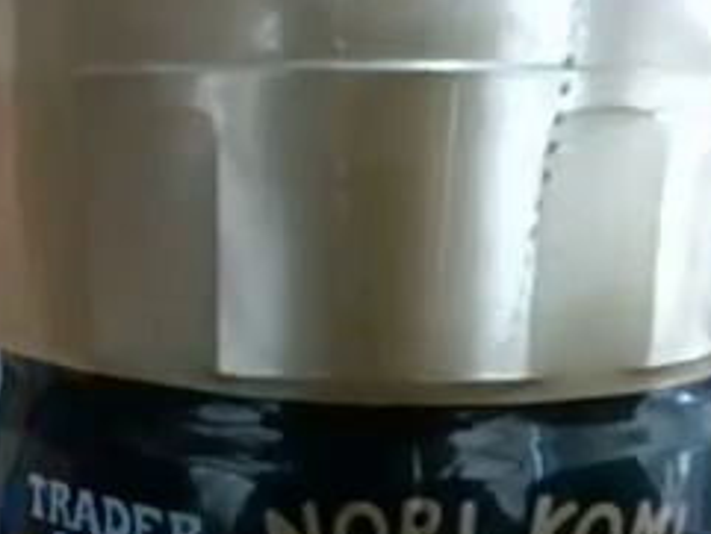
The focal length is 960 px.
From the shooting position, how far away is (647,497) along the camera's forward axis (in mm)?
62

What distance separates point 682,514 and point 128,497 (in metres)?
0.036

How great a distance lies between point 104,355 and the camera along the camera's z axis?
0.058 metres

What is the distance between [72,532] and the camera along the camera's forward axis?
59mm

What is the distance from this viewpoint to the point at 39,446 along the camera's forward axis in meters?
0.060

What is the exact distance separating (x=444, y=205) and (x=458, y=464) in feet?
0.050

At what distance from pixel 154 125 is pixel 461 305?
2.1 cm

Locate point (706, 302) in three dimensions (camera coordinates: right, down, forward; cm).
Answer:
(2.2, 0.2, 6.4)

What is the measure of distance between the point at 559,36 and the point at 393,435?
0.079ft

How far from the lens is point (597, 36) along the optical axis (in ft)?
0.185

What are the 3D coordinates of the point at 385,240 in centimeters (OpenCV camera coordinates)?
(0.1, -0.1, 5.6)

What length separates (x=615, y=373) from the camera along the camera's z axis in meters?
0.061

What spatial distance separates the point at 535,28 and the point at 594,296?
1.6cm

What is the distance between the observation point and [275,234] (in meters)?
0.056

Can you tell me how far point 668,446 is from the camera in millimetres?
63

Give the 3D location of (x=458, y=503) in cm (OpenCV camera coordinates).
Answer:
(0.6, 1.4, 5.7)

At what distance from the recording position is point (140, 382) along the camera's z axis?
0.058 meters
